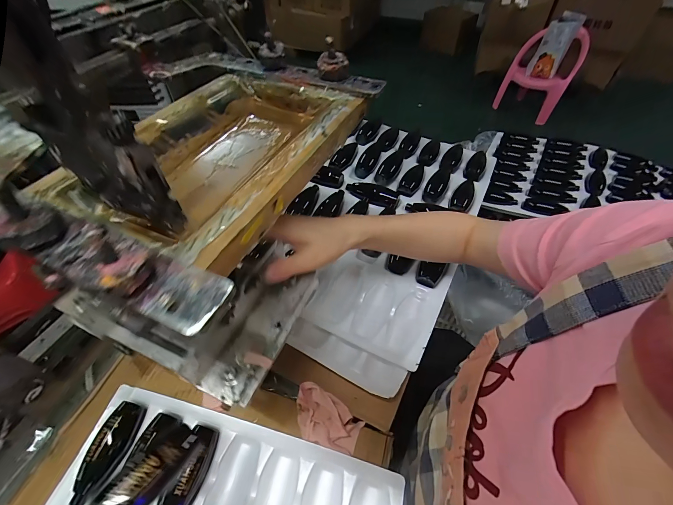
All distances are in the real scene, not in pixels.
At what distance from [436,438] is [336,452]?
114 mm

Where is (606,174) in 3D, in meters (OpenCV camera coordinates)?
(0.714, -0.205, 0.825)

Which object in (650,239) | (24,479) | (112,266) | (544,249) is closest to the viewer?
(112,266)

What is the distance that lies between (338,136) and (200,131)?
13.3 centimetres

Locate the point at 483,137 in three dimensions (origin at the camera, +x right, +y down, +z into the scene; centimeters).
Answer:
(49.5, -38.9, 105.7)

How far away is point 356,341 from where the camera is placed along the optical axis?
0.432m

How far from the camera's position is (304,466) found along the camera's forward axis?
35.8 centimetres

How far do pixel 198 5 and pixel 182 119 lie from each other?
0.222m

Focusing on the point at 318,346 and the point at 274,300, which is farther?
the point at 318,346

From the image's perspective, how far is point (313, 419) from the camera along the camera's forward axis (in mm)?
388

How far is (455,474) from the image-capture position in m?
0.232

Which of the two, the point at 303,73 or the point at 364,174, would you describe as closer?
the point at 303,73

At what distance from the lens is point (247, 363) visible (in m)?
0.258

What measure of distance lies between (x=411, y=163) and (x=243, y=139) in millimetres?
455

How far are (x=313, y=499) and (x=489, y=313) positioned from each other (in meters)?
0.835

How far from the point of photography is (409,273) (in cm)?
48.7

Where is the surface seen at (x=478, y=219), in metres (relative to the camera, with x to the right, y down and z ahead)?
(0.186, -0.044, 0.410)

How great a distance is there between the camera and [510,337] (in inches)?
10.25

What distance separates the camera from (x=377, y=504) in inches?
13.29

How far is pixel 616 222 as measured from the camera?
0.228m

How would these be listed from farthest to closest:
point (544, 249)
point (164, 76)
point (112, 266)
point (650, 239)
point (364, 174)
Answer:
point (364, 174)
point (164, 76)
point (544, 249)
point (650, 239)
point (112, 266)

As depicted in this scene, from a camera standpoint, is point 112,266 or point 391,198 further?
point 391,198

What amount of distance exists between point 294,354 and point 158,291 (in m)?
0.299
